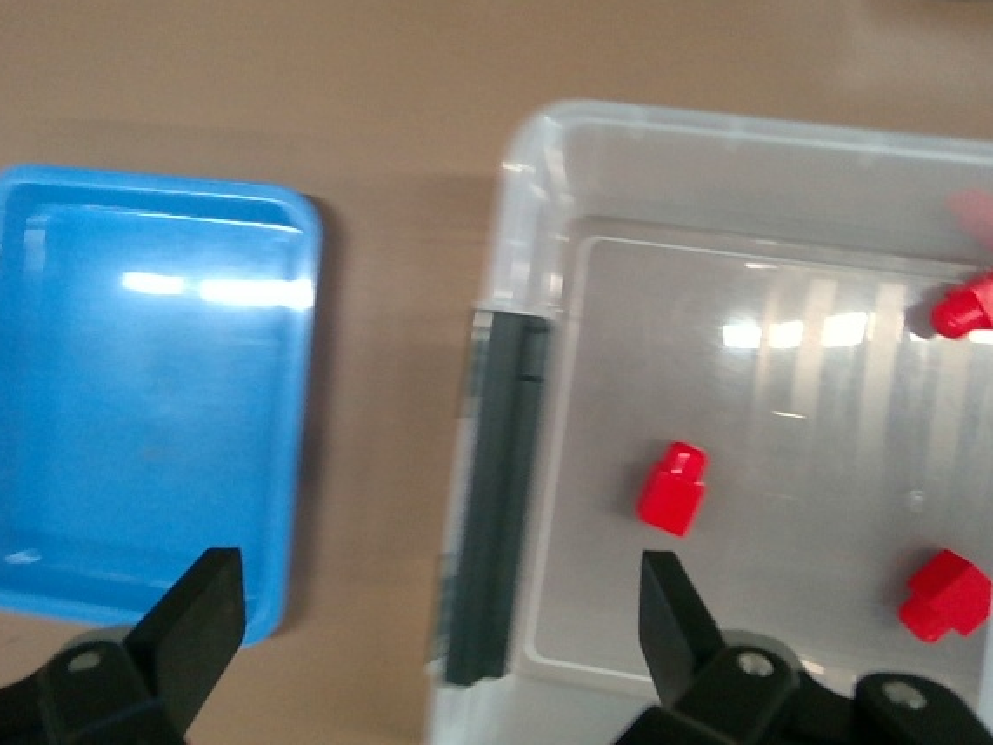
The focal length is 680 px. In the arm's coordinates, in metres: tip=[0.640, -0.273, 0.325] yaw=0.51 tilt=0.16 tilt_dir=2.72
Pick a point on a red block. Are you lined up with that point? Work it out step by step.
Red block: pixel (675, 488)
Going straight down, the gripper lands at: (493, 480)
Offset right in the picture ≈ 0.107 m
Offset up in the picture ≈ -0.029 m
Picture right, in the arm's axes = (cos(yaw), sin(yaw)) = (cos(0.51), sin(0.51)) = (0.873, 0.488)
Picture up, in the arm's axes = (-sin(yaw), cos(yaw)) = (-0.488, 0.873)
Move = offset right × picture right + offset up × picture up = 0.107 × (0.873, 0.488) + (-0.029) × (-0.488, 0.873) = (0.108, 0.027) m
New position = tip + move = (0.640, -0.273) + (0.108, 0.027) = (0.748, -0.246) m
Length of the move = √(0.108² + 0.027²) = 0.111 m
Lined up (within 0.02 m)? 0.111 ≥ 0.02, so no
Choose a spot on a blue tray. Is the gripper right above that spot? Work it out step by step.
Blue tray: pixel (131, 380)
Going straight down, the gripper lands at: (493, 480)
Offset right in the picture ≈ -0.294 m
Offset up in the picture ≈ 0.044 m
Picture right, in the arm's axes = (cos(yaw), sin(yaw)) = (cos(0.51), sin(0.51)) = (0.873, 0.488)
Picture up, in the arm's axes = (-sin(yaw), cos(yaw)) = (-0.488, 0.873)
Move = offset right × picture right + offset up × picture up = -0.294 × (0.873, 0.488) + 0.044 × (-0.488, 0.873) = (-0.278, -0.105) m
New position = tip + move = (0.640, -0.273) + (-0.278, -0.105) = (0.362, -0.378) m
Length of the move = √((-0.278)² + (-0.105)²) = 0.297 m
Lined up (within 0.02 m)? 0.297 ≥ 0.02, so no
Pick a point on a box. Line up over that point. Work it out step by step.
Box: pixel (531, 187)
Going straight down, the gripper lands at: (493, 480)
Offset right in the picture ≈ 0.021 m
Offset up in the picture ≈ 0.137 m
Picture right, in the arm's axes = (cos(yaw), sin(yaw)) = (cos(0.51), sin(0.51)) = (0.873, 0.488)
Picture up, in the arm's axes = (-sin(yaw), cos(yaw)) = (-0.488, 0.873)
Move = offset right × picture right + offset up × picture up = 0.021 × (0.873, 0.488) + 0.137 × (-0.488, 0.873) = (-0.049, 0.130) m
New position = tip + move = (0.640, -0.273) + (-0.049, 0.130) = (0.591, -0.143) m
Length of the move = √((-0.049)² + 0.130²) = 0.139 m
Already lined up (within 0.02 m)? 0.139 ≥ 0.02, so no
